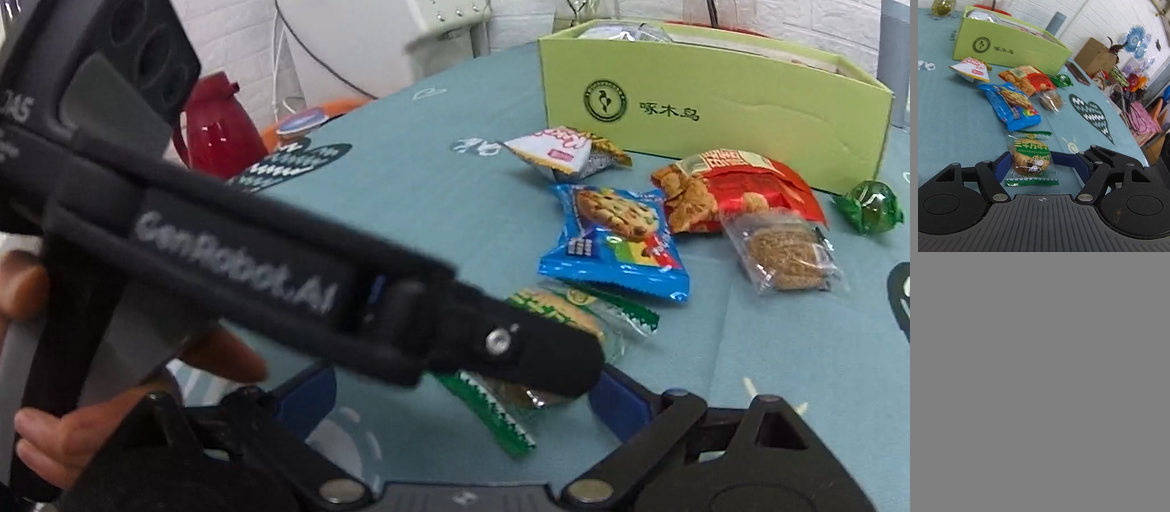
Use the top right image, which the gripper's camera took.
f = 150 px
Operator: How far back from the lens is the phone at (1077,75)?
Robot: The depth is 0.507 meters.
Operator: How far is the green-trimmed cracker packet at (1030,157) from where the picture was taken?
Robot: Close to 0.152 meters.
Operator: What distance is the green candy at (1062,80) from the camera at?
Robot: Looks like 0.348 meters.
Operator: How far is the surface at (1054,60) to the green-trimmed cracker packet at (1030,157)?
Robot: Close to 0.278 meters.
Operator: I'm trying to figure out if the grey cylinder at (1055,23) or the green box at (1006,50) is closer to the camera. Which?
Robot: The green box is closest.
